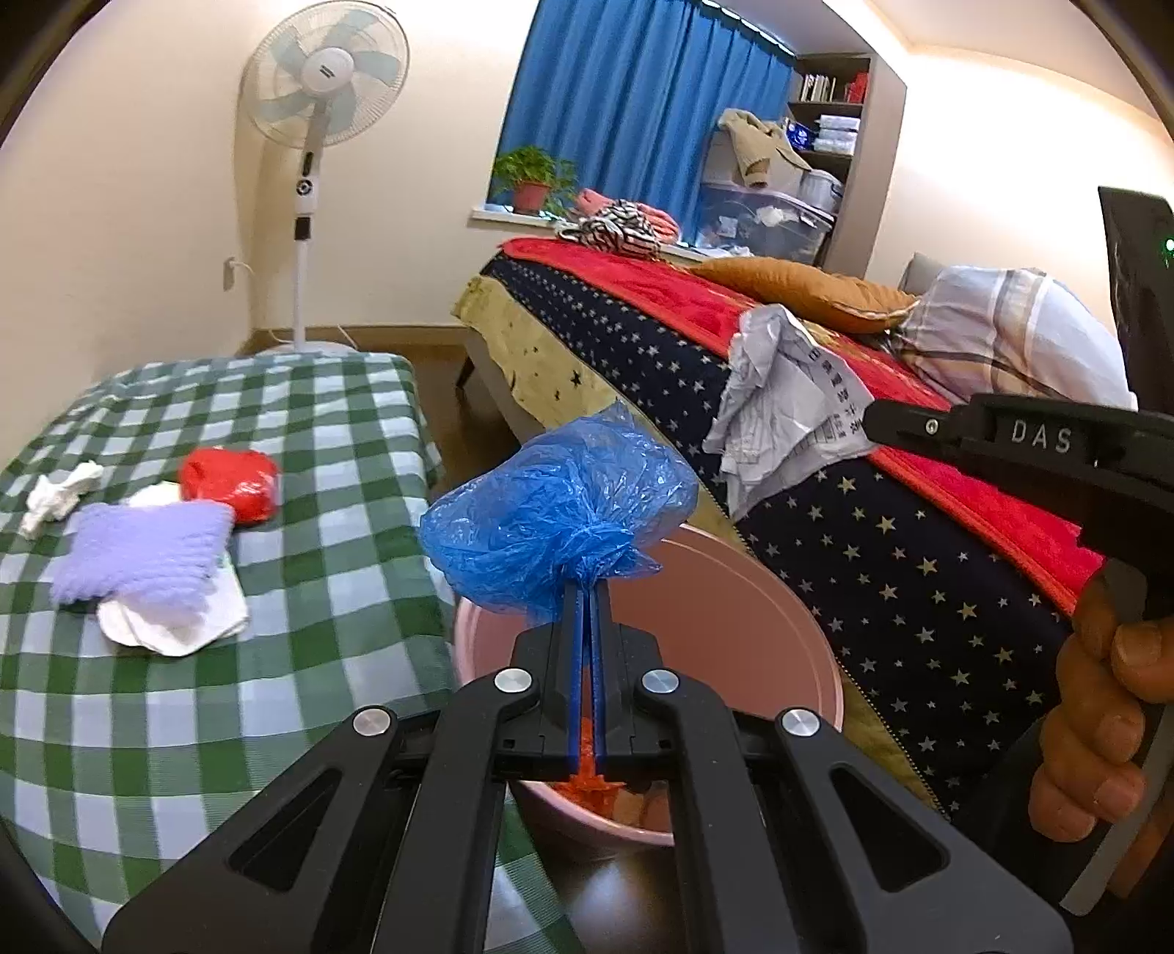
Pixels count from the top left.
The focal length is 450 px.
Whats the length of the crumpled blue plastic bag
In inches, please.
3.3in
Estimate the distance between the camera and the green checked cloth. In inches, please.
6.8in
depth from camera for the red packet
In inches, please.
8.9in
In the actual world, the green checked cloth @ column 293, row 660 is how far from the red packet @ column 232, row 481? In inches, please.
5.3in
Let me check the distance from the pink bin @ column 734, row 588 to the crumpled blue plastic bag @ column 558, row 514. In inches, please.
10.3in
